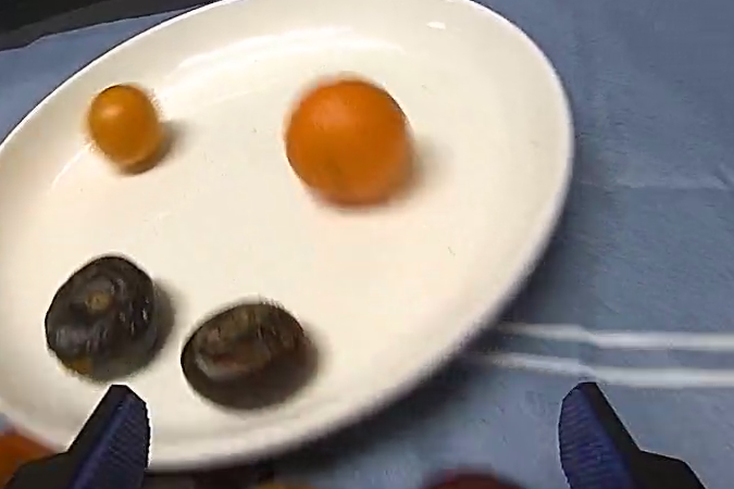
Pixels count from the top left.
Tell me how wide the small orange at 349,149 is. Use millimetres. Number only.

44

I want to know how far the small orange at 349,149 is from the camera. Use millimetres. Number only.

232

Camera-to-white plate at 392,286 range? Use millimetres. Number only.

225

